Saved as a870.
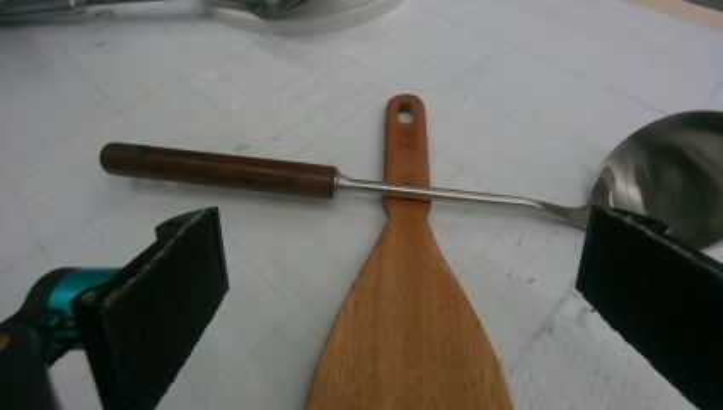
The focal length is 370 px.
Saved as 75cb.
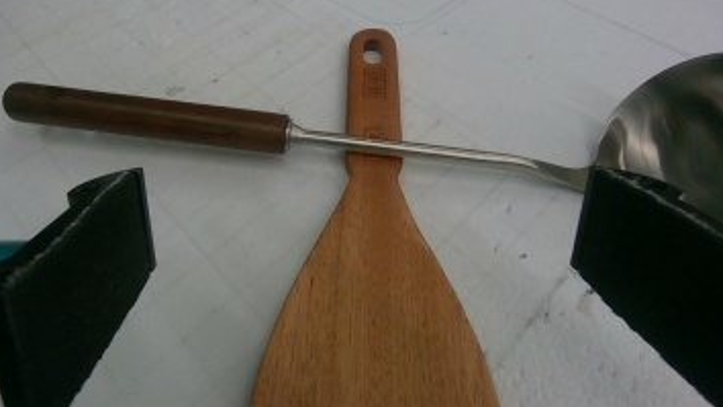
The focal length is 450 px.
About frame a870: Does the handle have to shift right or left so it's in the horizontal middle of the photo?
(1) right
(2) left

(1)

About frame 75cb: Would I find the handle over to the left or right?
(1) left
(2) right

(1)

